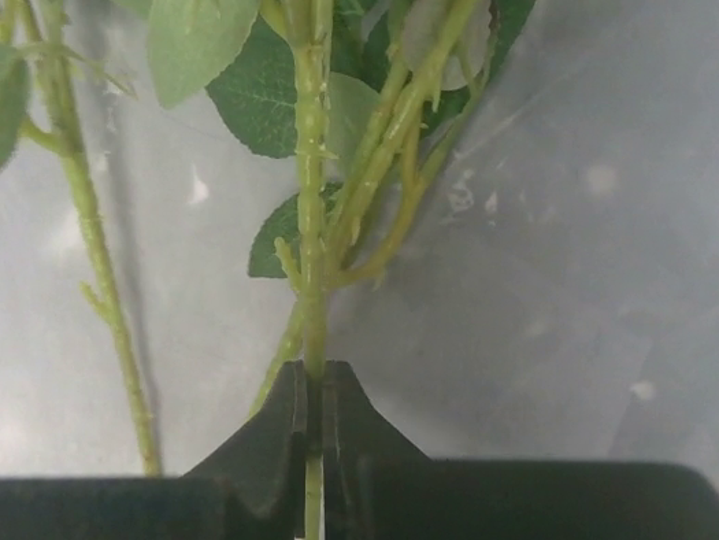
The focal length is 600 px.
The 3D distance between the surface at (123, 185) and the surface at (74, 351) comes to 2.7 in.
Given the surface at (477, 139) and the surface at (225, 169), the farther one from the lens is the surface at (225, 169).
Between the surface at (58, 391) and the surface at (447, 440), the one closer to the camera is the surface at (447, 440).
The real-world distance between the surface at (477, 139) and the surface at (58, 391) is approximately 6.9 in.
